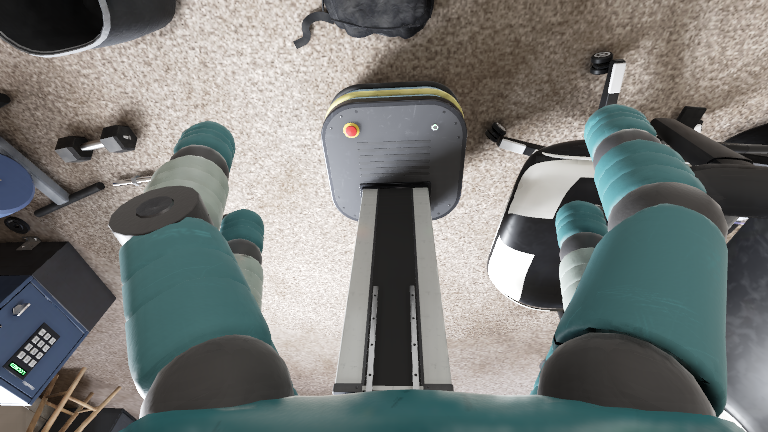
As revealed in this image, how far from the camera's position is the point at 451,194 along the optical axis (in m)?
1.137

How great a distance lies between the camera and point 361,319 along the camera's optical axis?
723 mm

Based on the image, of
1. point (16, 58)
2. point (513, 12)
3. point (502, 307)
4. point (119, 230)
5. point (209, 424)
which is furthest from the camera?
point (502, 307)

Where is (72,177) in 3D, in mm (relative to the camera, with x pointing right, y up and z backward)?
(-1309, 162, -1445)

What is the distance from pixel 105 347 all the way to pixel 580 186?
2908mm

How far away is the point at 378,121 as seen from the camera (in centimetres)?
98.9

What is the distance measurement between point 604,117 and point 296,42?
3.823 feet

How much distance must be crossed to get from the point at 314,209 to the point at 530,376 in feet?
6.249

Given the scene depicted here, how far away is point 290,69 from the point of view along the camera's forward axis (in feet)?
3.753

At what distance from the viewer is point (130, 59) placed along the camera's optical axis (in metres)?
1.142

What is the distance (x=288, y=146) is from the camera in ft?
4.334

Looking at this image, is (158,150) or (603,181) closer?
(603,181)

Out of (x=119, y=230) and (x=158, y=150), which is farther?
(x=158, y=150)

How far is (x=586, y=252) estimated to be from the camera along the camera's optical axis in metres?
0.108

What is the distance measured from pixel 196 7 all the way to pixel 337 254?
3.575 ft

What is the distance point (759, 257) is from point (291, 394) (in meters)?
1.090

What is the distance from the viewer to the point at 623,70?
1.013 metres

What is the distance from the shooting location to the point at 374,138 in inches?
40.23

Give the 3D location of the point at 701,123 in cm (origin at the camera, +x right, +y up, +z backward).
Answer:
(105.8, 30.8, -114.5)

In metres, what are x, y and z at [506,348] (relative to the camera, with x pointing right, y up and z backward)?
(0.760, -0.822, -2.134)

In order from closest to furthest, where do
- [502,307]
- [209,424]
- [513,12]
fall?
[209,424], [513,12], [502,307]

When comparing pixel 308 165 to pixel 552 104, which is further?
pixel 308 165

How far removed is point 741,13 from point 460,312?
1.583m
